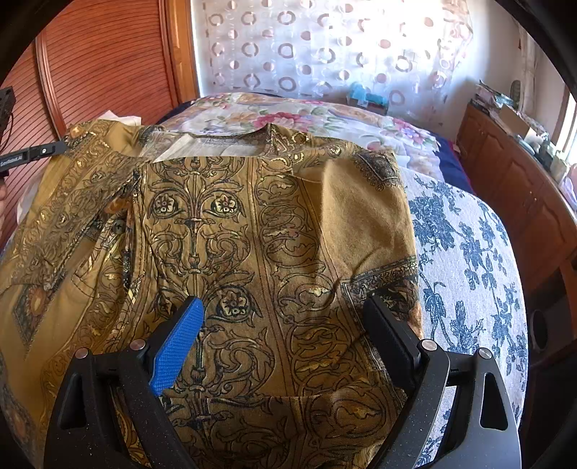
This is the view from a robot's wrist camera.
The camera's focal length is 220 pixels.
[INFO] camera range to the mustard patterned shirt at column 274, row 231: 14.1 cm
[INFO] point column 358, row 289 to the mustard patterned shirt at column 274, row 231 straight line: 6.2 cm
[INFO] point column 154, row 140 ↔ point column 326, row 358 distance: 30.7 cm
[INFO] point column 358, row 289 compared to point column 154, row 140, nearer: point column 358, row 289
